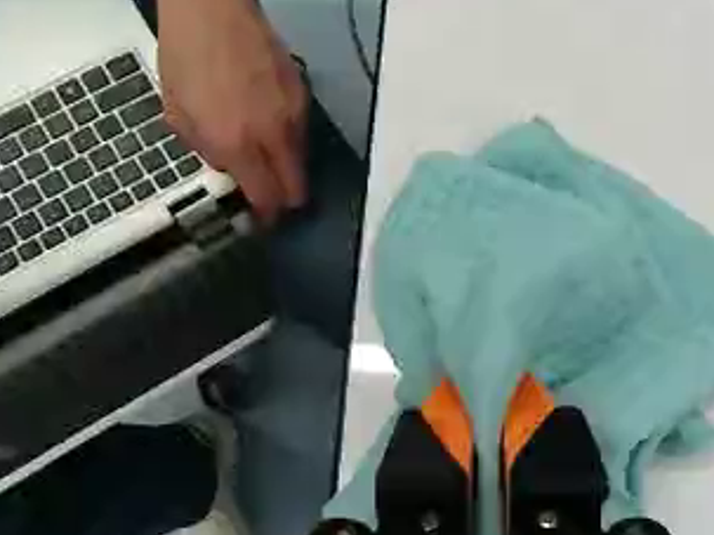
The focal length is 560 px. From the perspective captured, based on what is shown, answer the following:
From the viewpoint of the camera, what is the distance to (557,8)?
0.271 metres

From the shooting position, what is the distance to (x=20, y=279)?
1.463ft

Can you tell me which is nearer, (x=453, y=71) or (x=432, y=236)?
(x=432, y=236)

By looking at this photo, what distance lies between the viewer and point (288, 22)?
1293 mm

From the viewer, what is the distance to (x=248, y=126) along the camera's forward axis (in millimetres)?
384

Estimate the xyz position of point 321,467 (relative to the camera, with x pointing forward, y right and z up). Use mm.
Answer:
(962, -55, -336)

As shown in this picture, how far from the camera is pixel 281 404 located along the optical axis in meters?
1.015

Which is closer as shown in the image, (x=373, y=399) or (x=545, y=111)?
(x=373, y=399)

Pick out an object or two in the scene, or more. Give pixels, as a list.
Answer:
- green towel (578, 274)

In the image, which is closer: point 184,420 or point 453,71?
point 453,71

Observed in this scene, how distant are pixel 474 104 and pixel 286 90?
0.171m

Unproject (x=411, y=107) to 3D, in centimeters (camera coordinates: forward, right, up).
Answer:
(26.8, 2.6, 7.5)

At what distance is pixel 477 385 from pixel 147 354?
0.711 feet

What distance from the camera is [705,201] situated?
222 mm

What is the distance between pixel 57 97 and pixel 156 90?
0.068 m

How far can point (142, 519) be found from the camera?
2.301 feet

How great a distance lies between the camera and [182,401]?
40.68 inches

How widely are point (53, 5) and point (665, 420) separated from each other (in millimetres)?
503
